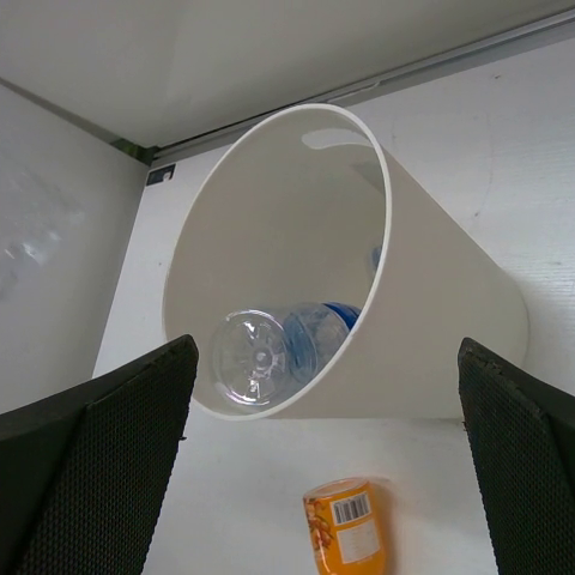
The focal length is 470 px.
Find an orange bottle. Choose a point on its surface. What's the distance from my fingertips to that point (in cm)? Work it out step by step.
Where the fingertips would meet: pixel (326, 346), depth ≈ 14.9 cm
Orange bottle: pixel (344, 530), depth ≈ 40.0 cm
Ahead = object depth - fingertip depth = 40.0 - 14.9 = 25.1 cm
Right of the fingertips ≈ 0.4 cm
Down from the fingertips ≈ 18.5 cm
Straight-line distance = √(ahead² + right² + down²) = √(25.1² + 0.4² + 18.5²) = 31.2 cm
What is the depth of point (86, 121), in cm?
94.5
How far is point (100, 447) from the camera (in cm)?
9.2
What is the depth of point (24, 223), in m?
0.887
